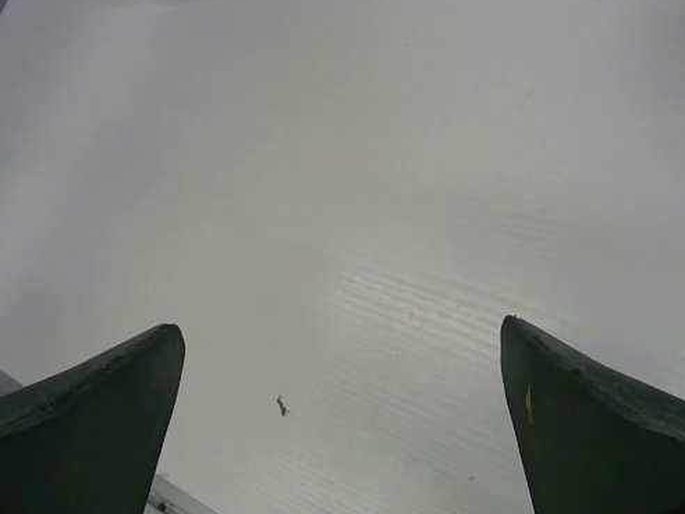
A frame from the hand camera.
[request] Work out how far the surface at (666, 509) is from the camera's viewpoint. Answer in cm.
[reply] About 6.8 cm.
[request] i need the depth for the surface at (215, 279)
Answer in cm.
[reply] About 36.9 cm.
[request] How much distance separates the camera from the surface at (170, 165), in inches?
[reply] About 16.9 in.
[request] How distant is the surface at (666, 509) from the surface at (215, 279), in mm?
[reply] About 327 mm.
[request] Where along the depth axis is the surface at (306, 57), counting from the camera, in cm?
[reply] About 40.0 cm.
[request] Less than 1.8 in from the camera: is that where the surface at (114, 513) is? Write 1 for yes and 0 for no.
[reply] 0
